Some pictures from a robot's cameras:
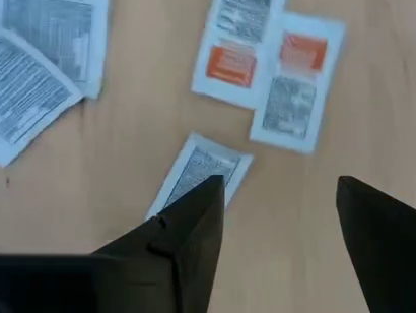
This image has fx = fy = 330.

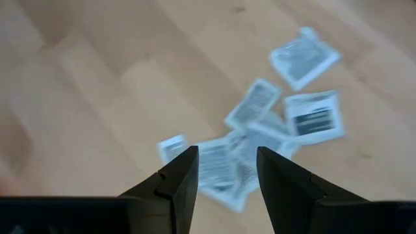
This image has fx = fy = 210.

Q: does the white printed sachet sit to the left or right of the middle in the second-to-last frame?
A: right
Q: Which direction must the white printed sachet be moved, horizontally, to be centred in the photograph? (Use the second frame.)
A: left
